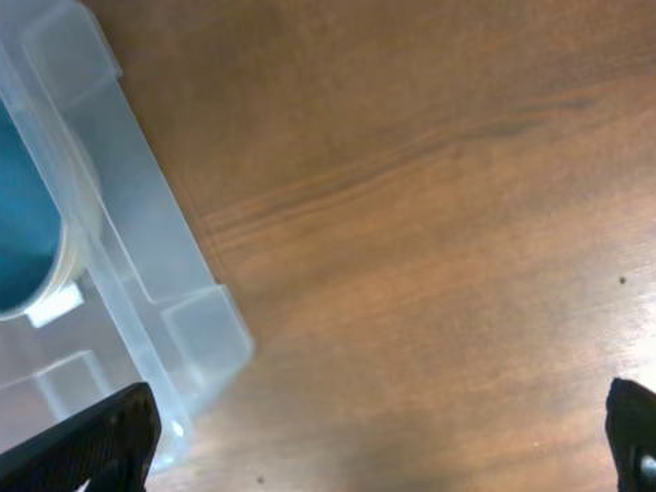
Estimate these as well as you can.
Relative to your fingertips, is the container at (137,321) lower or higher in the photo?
higher
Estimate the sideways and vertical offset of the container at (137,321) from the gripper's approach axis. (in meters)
0.224 to the left, then 0.169 down
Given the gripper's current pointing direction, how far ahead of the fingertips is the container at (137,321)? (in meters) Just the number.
0.276
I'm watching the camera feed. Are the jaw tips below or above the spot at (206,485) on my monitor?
above
